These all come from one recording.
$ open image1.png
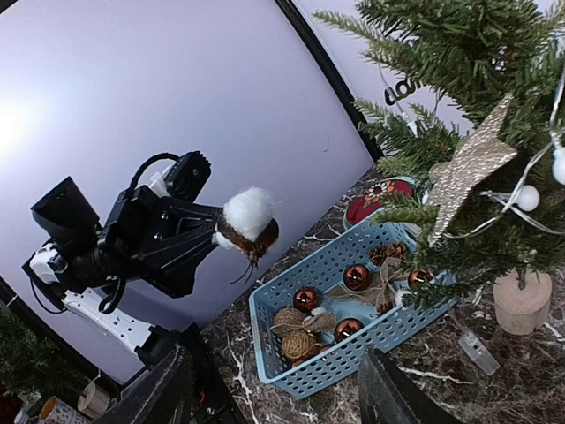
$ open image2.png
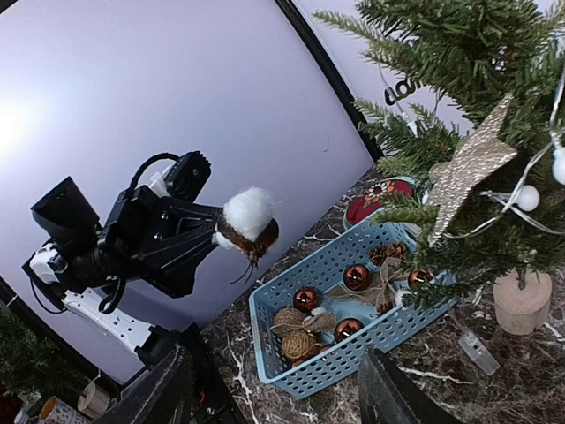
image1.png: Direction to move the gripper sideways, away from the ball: left.
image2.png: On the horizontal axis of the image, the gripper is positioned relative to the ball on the left.
